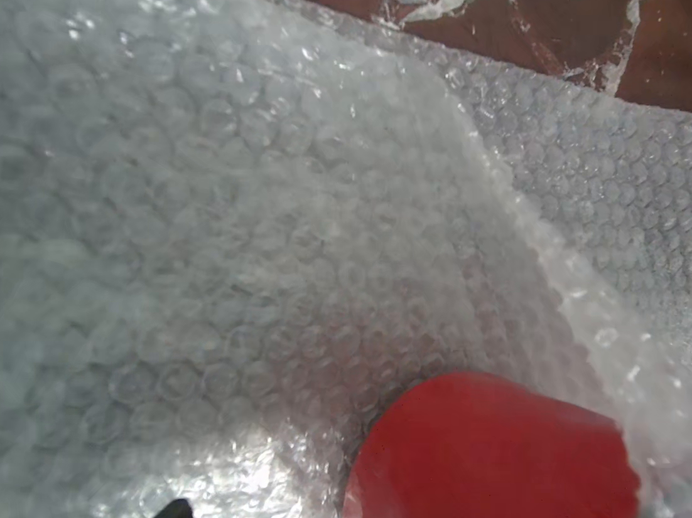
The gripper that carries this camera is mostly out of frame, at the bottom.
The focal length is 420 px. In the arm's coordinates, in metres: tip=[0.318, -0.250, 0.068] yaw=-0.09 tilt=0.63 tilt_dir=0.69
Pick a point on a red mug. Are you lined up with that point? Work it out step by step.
Red mug: pixel (493, 502)
Where the gripper would land if lowered straight down: (319, 433)
Error right in the picture ≈ 0.016 m
Error up in the picture ≈ 0.007 m, after correcting for the viewing angle (in raw pixels, the point is below the landing spot)
Picture right, in the arm's axes = (cos(yaw), sin(yaw)) = (cos(-0.09), sin(-0.09)) = (0.996, -0.090)
Picture up, in the arm's axes = (-sin(yaw), cos(yaw)) = (0.090, 0.996)
Move = error right × picture right + error up × picture up = 0.016 × (0.996, -0.090) + 0.007 × (0.090, 0.996) = (0.017, 0.006) m
Target = tip + move = (0.318, -0.250) + (0.017, 0.006) = (0.335, -0.244) m
Distance to move = √(0.017² + 0.006²) = 0.018 m
Lined up (within 0.02 m)? 0.018 < 0.02, so yes
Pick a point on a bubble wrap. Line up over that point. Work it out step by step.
Bubble wrap: pixel (178, 195)
Where the gripper would land if lowered straight down: (319, 433)
Error right in the picture ≈ -0.041 m
Error up in the picture ≈ 0.071 m
Picture right, in the arm's axes = (cos(yaw), sin(yaw)) = (cos(-0.09), sin(-0.09)) = (0.996, -0.090)
Picture up, in the arm's axes = (-sin(yaw), cos(yaw)) = (0.090, 0.996)
Move = error right × picture right + error up × picture up = -0.041 × (0.996, -0.090) + 0.071 × (0.090, 0.996) = (-0.034, 0.074) m
Target = tip + move = (0.318, -0.250) + (-0.034, 0.074) = (0.284, -0.176) m
Distance to move = √((-0.034)² + 0.074²) = 0.081 m
Lined up before the move (within 0.02 m)? 0.081 ≥ 0.02, so no
